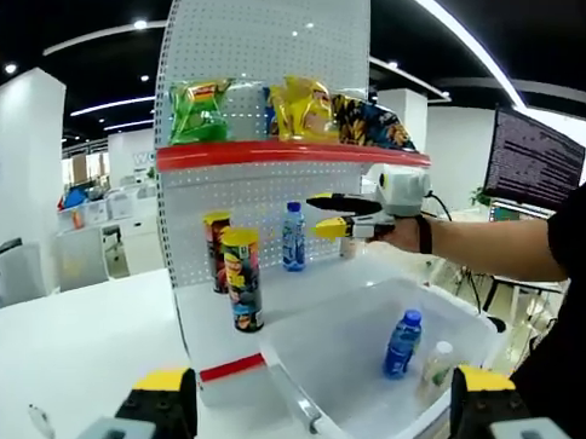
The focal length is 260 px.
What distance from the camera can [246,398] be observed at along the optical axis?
0.472 meters

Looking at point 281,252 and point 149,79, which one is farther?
point 149,79

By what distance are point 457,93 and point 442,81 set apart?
2.848ft

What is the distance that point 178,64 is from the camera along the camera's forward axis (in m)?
0.551

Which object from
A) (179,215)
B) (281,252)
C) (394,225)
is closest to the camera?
(394,225)

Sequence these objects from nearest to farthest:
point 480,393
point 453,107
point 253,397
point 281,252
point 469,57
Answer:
1. point 480,393
2. point 253,397
3. point 281,252
4. point 469,57
5. point 453,107

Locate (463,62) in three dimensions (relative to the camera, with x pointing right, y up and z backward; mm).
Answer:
(2348, 2443, -2592)

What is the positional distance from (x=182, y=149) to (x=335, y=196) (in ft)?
0.895

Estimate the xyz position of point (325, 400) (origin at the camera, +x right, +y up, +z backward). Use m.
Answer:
(0.063, -0.413, -0.473)

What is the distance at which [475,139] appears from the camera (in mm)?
3959

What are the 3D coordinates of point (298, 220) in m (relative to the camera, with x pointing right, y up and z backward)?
(0.016, -0.003, -0.746)

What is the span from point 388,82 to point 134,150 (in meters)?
5.947

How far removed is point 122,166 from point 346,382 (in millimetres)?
6813

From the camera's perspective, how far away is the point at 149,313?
791 millimetres

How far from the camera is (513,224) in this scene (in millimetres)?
286

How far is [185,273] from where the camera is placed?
69.9 centimetres

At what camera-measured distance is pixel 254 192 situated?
2.488 ft

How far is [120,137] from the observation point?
5.121 meters

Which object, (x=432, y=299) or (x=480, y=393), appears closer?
(x=480, y=393)

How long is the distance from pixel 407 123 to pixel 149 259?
451.1 cm

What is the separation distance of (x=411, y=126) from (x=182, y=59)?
4587mm

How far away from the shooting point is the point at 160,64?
0.528m
